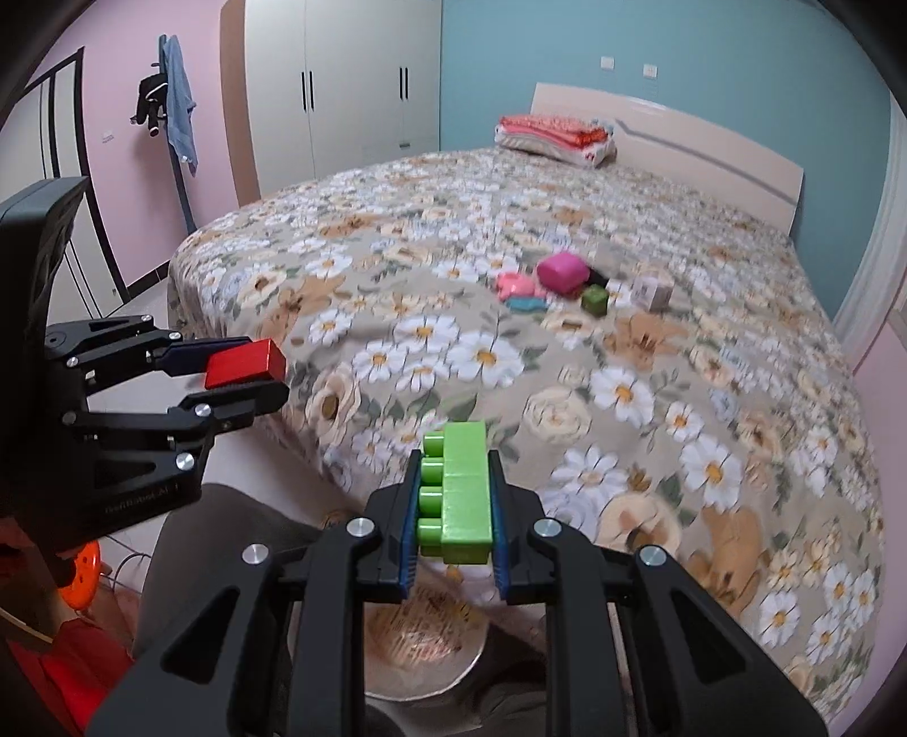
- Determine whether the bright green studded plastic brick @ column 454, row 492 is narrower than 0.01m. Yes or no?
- No.
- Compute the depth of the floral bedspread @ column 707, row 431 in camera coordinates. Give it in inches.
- 11.7in.
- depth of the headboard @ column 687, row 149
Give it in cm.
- 132.4cm.
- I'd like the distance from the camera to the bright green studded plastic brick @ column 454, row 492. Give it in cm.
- 9.6cm.
